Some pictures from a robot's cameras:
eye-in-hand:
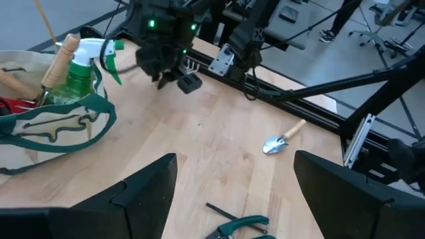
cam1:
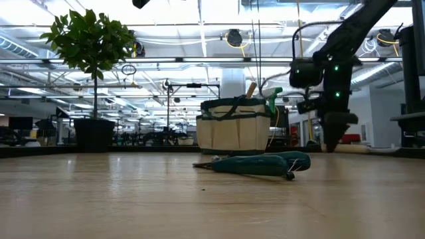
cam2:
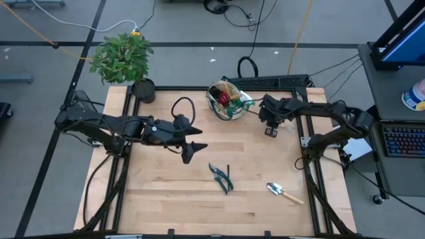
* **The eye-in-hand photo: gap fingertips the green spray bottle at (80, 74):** 307 millimeters
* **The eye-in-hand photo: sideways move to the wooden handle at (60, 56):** left: 217 millimeters
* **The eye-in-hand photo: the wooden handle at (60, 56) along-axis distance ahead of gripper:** 201 millimeters
